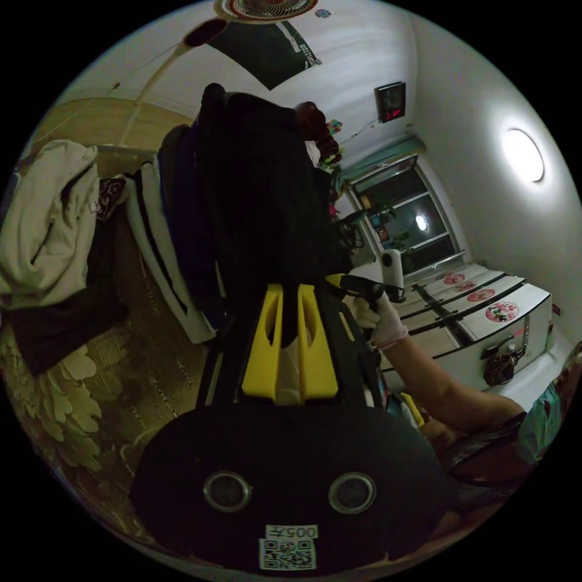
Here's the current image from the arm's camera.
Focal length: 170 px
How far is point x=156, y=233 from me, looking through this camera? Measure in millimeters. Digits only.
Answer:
214
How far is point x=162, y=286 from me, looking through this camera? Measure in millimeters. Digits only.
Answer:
241
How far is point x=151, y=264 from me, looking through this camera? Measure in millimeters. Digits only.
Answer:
230
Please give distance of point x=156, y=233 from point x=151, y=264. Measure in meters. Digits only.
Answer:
0.055
